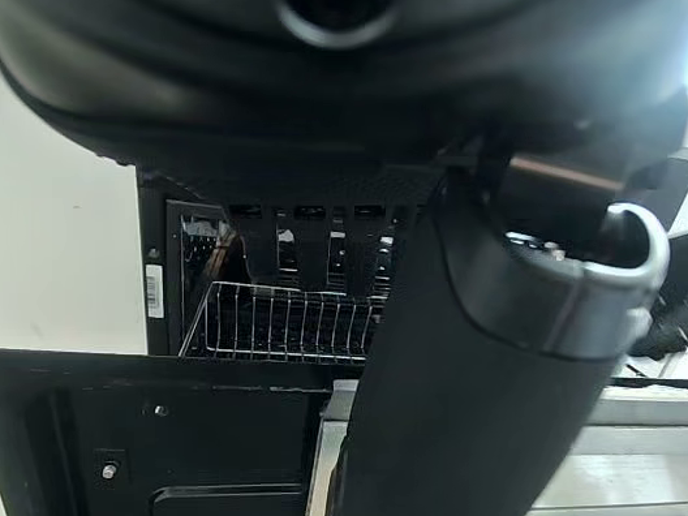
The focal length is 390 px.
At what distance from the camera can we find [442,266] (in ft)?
0.199

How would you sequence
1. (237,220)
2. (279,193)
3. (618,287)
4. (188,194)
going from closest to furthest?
1. (618,287)
2. (279,193)
3. (237,220)
4. (188,194)

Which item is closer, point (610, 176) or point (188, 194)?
point (610, 176)

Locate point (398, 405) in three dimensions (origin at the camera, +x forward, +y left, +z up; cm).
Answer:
(7.1, -1.0, -2.7)

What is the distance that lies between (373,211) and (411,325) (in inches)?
2.17

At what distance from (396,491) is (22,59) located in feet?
0.301

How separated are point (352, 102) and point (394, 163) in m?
0.012

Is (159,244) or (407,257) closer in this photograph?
(407,257)

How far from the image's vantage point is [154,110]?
0.054 meters

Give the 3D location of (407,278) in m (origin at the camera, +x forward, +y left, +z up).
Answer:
(0.068, -0.011, -0.004)

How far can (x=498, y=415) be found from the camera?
63 millimetres

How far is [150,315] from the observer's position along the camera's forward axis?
0.446 metres

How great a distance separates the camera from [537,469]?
0.221 ft

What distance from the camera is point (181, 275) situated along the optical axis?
0.434m

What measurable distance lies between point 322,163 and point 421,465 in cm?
5.7

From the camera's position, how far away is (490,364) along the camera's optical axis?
6.0cm

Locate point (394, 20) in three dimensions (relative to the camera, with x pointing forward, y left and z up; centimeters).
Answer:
(4.6, -0.6, 2.7)

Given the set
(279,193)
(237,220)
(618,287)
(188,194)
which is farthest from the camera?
(188,194)

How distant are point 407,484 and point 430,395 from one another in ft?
0.072

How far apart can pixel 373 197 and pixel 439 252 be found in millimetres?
28

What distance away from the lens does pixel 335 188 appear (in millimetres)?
78

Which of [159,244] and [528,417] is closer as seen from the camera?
[528,417]

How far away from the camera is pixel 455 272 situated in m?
0.059
